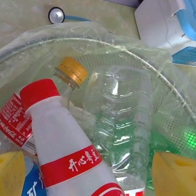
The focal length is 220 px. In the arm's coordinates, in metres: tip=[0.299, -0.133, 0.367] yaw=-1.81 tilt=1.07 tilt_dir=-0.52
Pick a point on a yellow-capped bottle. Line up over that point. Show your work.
Yellow-capped bottle: pixel (72, 71)
Spot straight below the gripper: (41, 166)
Offset right in the image ≈ 0.028 m
Offset up in the image ≈ 0.094 m
Image right, in the arm's axes = (cos(yaw), sin(yaw)) = (cos(-1.81), sin(-1.81)) = (-0.237, -0.972)
Image up, in the arm's axes = (-sin(yaw), cos(yaw)) = (0.972, -0.237)
Move = offset right · image right + offset up · image up = 0.028 · (-0.237, -0.972) + 0.094 · (0.972, -0.237) = (0.085, -0.049) m
Goal = tip + move = (0.299, -0.133) + (0.085, -0.049) = (0.384, -0.182) m
Length of the move = √(0.085² + (-0.049)²) = 0.098 m
Lined up before the move (within 0.02 m)? 0.098 ≥ 0.02, so no
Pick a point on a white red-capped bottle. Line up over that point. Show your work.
White red-capped bottle: pixel (56, 135)
Spot straight below the gripper: (41, 166)
Offset right in the image ≈ 0.007 m
Offset up in the image ≈ 0.020 m
Image right, in the arm's axes = (cos(yaw), sin(yaw)) = (cos(-1.81), sin(-1.81)) = (-0.237, -0.972)
Image up, in the arm's axes = (-sin(yaw), cos(yaw)) = (0.972, -0.237)
Move = offset right · image right + offset up · image up = 0.007 · (-0.237, -0.972) + 0.020 · (0.972, -0.237) = (0.018, -0.012) m
Goal = tip + move = (0.299, -0.133) + (0.018, -0.012) = (0.317, -0.145) m
Length of the move = √(0.018² + (-0.012)²) = 0.022 m
Lined up before the move (within 0.02 m)? 0.022 ≥ 0.02, so no
